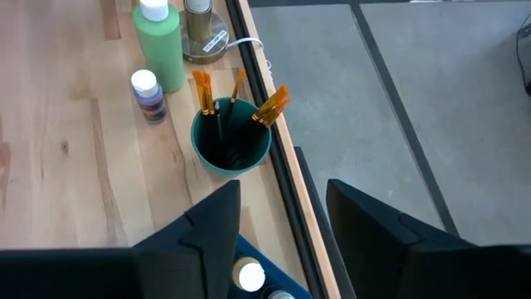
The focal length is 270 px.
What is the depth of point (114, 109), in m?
0.393
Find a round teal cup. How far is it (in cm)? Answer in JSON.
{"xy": [230, 137], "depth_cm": 34.3}
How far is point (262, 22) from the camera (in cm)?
156.3
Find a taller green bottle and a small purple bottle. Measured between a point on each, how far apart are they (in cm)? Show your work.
Taller green bottle: pixel (162, 46), depth ≈ 31.4 cm
Small purple bottle: pixel (148, 93), depth ≈ 32.1 cm
Gap across the image ≈ 5.7 cm
Depth gap = 32.1 - 31.4 = 0.7 cm
Total distance = sqrt(gap across the image^2 + depth gap^2) = sqrt(5.7^2 + 0.7^2) = 5.7 cm
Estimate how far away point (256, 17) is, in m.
1.563
